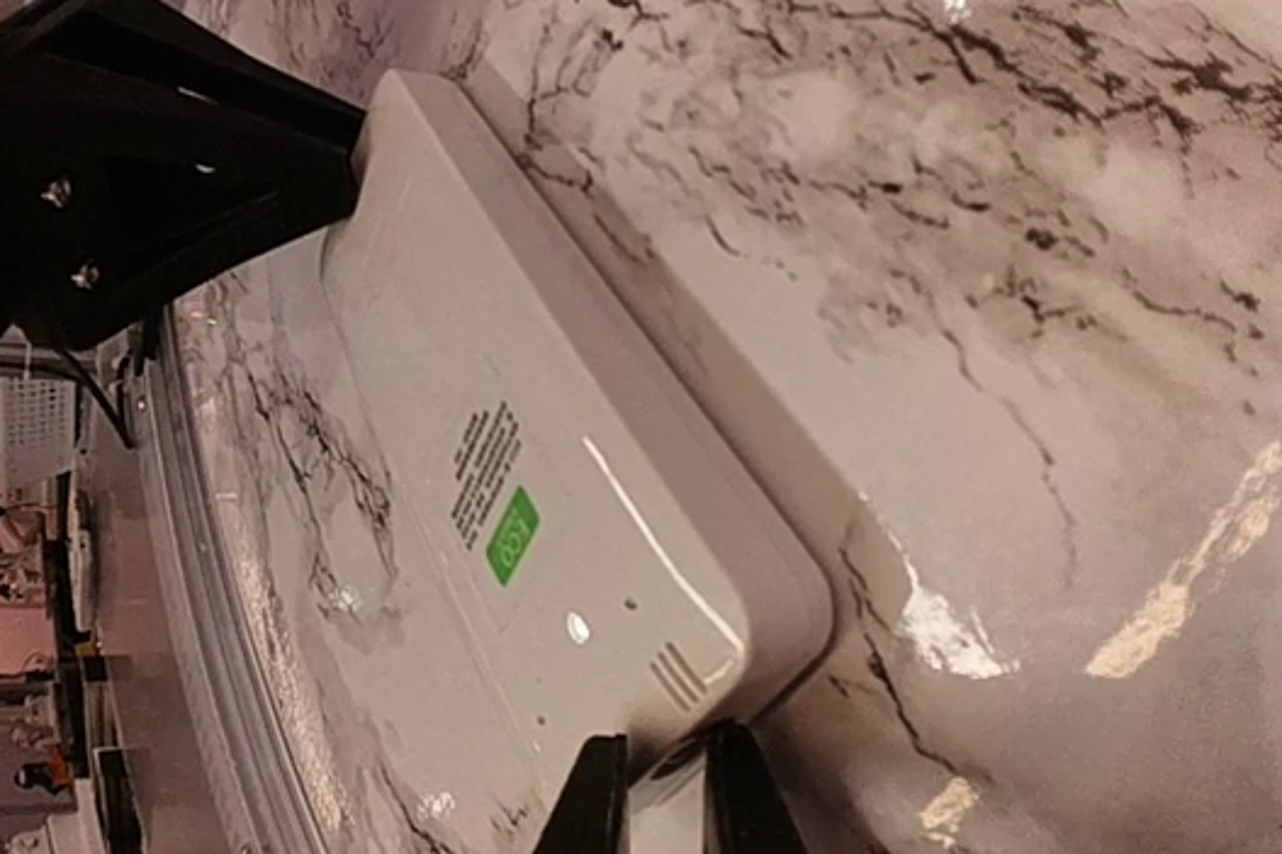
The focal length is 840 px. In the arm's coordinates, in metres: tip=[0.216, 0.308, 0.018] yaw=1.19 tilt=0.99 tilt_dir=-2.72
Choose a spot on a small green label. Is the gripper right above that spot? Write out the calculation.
Small green label: at (516, 529)
Where the gripper would land: (666, 761)
Gap right in the image ~ -0.023 m
Gap up in the image ~ 0.028 m
Image right, in the arm's axes = (cos(yaw), sin(yaw)) = (cos(1.19), sin(1.19)) = (0.372, 0.928)
Image up, in the arm's axes = (-sin(yaw), cos(yaw)) = (-0.928, 0.372)
Move = gap right * image right + gap up * image up = -0.023 * (0.372, 0.928) + 0.028 * (-0.928, 0.372) = (-0.035, -0.011) m
New position = tip + move = (0.216, 0.308) + (-0.035, -0.011) = (0.181, 0.297) m
Distance to move = sqrt((-0.035)**2 + (-0.011)**2) = 0.037 m
Lined up (within 0.02 m)? 0.037 >= 0.02, so no
